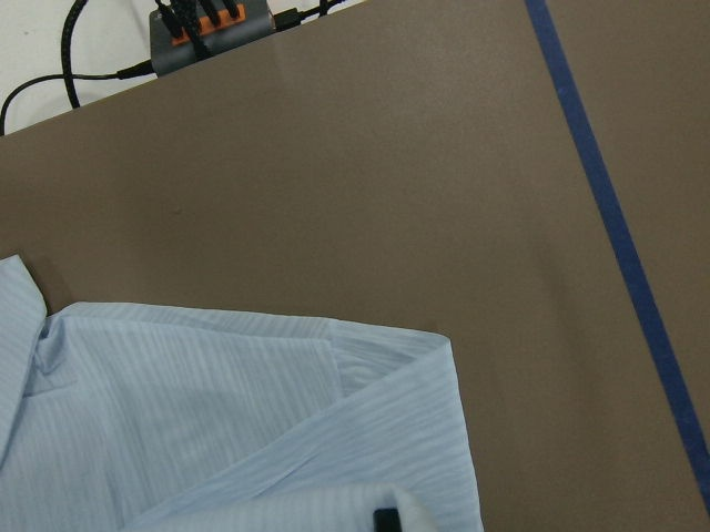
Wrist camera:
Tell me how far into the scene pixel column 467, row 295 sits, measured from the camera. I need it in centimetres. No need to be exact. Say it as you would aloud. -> Twenty-six centimetres
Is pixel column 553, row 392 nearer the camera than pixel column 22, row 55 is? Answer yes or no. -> Yes
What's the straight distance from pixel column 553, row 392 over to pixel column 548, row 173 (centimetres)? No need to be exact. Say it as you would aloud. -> Eleven centimetres
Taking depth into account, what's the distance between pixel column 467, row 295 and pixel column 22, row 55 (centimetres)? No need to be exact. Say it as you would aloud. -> Forty-three centimetres
